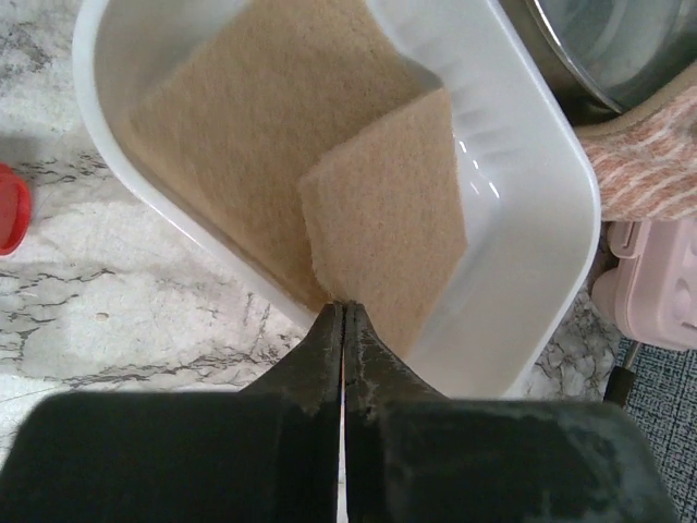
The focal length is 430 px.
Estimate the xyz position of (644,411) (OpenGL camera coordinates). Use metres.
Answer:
(0.296, -0.149, -0.427)

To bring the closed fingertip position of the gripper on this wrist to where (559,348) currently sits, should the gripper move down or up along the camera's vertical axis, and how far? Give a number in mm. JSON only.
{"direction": "down", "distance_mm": 50}

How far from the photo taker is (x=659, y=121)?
0.670ft

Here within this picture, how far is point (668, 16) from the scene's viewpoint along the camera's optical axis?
27.0 cm

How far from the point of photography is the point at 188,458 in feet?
0.10

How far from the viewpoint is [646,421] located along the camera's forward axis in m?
0.42

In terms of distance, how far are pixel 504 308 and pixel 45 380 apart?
24.0 cm

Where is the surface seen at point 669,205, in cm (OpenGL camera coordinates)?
(19.9, 3.7, -26.4)

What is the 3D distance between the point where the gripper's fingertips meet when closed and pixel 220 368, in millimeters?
99

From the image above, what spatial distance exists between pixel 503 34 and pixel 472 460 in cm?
20.7

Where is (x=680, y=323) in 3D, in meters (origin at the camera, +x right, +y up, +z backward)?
(0.239, -0.043, -0.307)

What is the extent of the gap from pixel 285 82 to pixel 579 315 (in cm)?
30.4

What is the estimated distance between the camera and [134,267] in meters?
0.19

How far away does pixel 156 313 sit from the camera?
0.20 meters

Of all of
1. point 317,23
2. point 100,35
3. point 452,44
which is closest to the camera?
point 100,35

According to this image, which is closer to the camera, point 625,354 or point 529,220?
point 529,220

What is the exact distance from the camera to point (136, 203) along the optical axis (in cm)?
19.1

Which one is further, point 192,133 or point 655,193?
point 655,193

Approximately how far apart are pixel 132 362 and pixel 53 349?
32 mm

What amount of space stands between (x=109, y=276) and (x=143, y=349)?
0.123 feet

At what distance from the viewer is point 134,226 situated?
19.1 cm

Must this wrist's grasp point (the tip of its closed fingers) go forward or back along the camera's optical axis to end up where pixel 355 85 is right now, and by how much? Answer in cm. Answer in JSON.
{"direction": "forward", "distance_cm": 3.6}

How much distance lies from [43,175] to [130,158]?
7.3cm

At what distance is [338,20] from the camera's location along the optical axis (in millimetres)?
181

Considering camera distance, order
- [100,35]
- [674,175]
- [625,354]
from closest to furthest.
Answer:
[100,35], [674,175], [625,354]

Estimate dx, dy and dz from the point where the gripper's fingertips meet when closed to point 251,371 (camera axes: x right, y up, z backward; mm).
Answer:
(-47, -39, -77)

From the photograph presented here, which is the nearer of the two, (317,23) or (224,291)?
(317,23)
